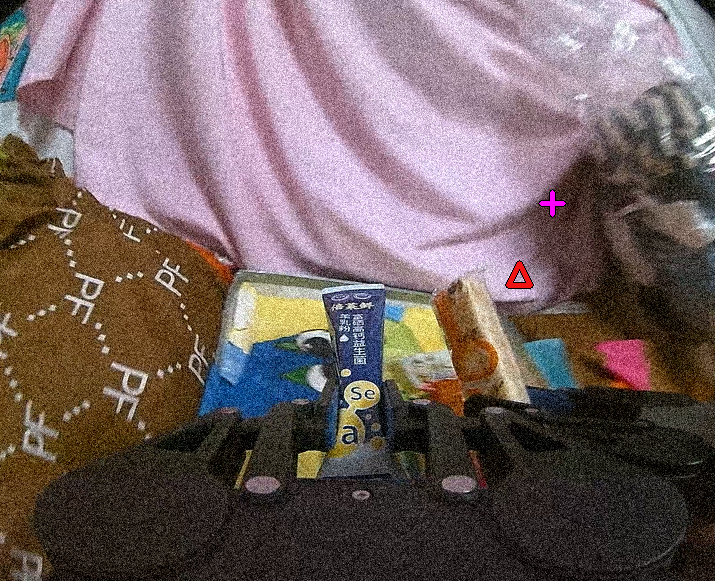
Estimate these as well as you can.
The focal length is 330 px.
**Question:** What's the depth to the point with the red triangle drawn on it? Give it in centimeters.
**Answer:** 47.0

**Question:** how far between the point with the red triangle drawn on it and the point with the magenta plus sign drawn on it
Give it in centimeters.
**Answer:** 14.8

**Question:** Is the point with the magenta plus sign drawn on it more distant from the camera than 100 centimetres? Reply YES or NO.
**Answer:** NO

